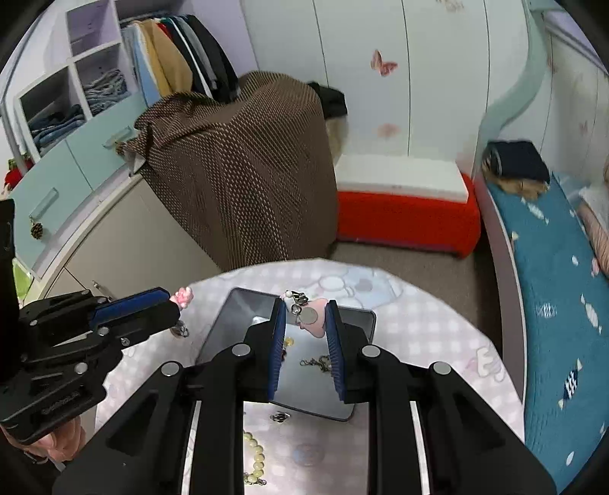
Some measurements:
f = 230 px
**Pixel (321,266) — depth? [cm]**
I'd say 31.1 centimeters.

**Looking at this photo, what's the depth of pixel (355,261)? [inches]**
Around 46.1 inches.

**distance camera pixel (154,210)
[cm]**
Approximately 74.4 centimeters.

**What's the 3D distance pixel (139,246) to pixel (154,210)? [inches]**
They're about 5.8 inches apart.

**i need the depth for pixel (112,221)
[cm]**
It's 58.2 centimeters away.

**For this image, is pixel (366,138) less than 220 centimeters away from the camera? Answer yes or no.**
Yes

